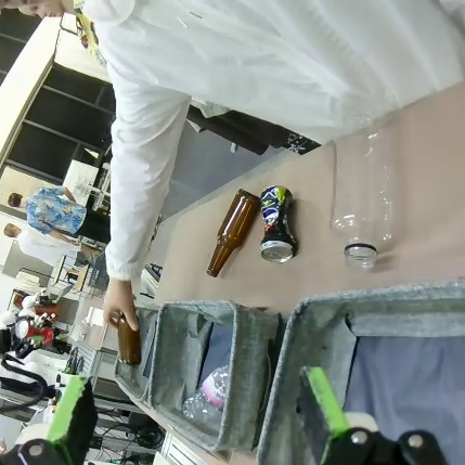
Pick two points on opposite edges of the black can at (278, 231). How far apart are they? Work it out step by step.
Actual size ≈ 13.4 cm
Opposite edges: (278, 185), (278, 261)
Size in the image = 261 - 185 = 76 px
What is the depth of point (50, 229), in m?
4.010
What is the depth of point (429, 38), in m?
0.363
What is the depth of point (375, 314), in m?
0.421
